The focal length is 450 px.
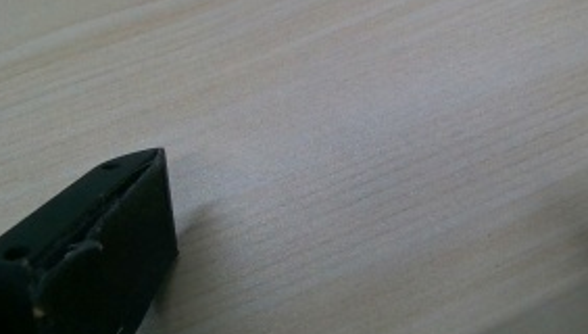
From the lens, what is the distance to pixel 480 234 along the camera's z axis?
0.320ft

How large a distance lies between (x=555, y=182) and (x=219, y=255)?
0.258ft

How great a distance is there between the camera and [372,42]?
12.1 centimetres

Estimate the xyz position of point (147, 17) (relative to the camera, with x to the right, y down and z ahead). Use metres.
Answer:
(-0.042, -0.043, 0.133)

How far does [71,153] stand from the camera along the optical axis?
11.9 cm

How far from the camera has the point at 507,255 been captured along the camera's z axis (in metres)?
0.10

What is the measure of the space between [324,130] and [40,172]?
0.229ft

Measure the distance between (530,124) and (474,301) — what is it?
4.6 cm

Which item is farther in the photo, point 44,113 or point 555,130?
point 44,113

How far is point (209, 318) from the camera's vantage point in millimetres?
100

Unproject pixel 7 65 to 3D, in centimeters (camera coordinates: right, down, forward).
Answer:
(-7.8, -2.8, 13.3)

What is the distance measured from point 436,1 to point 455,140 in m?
0.04

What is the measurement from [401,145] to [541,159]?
0.03m

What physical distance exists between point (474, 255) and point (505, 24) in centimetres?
6.6

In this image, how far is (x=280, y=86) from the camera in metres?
0.12

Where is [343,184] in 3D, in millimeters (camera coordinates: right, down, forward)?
(12, 4, 107)

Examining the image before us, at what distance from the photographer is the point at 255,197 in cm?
10.8

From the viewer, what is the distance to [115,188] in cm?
7.8

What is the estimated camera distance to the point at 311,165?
109mm

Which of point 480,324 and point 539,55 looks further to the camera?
point 539,55
